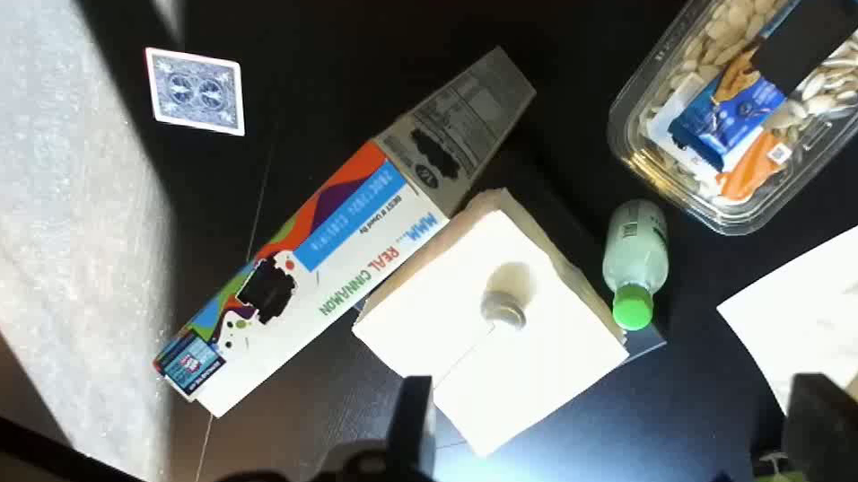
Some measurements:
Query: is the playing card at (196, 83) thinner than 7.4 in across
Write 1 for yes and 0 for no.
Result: 1
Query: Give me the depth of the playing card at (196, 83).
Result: Roughly 59.2 cm.
